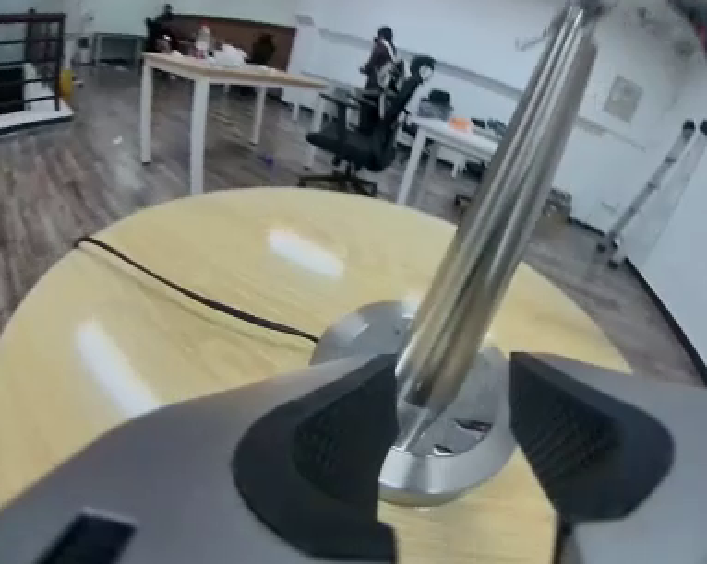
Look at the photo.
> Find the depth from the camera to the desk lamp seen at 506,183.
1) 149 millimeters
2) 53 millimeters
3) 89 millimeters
3) 89 millimeters
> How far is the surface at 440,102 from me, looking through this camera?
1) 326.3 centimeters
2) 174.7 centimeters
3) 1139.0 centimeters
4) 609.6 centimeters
1) 326.3 centimeters
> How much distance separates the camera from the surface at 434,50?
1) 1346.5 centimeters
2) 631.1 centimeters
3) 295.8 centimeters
3) 295.8 centimeters
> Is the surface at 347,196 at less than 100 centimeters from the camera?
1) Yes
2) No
1) Yes
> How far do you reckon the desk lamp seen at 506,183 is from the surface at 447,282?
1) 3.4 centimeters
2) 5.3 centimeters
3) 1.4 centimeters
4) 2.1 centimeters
2) 5.3 centimeters
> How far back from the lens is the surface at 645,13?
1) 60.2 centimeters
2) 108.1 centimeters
2) 108.1 centimeters
